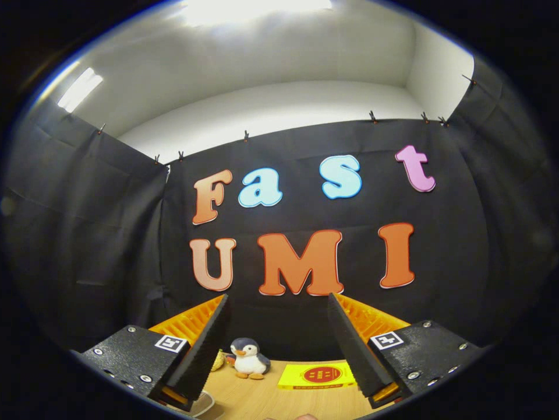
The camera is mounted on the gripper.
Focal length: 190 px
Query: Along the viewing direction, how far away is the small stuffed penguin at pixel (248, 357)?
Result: 447 millimeters.
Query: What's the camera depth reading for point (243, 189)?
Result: Roughly 1002 millimeters.
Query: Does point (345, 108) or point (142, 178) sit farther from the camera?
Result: Point (345, 108) is the more distant one.
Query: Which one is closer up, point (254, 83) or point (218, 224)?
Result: Should be point (218, 224).
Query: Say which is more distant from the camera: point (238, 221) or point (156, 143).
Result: My answer is point (156, 143).
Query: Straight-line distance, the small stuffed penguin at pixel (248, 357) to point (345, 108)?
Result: ~2078 millimeters
